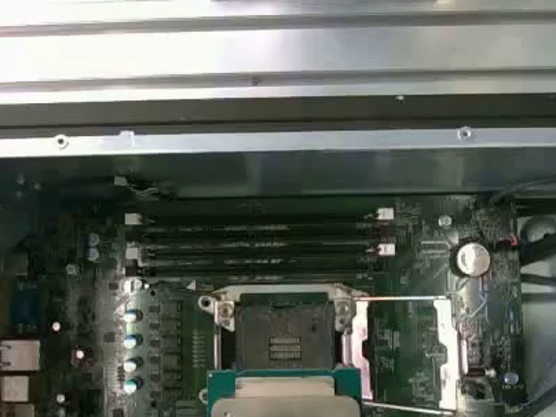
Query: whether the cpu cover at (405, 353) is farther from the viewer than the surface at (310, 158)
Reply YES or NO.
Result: YES
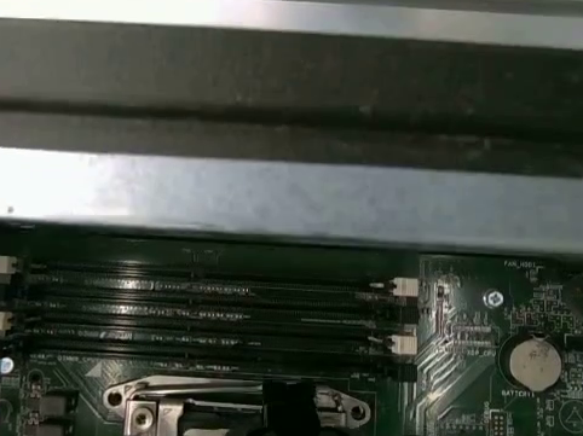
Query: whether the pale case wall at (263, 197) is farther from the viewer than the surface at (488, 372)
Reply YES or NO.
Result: NO
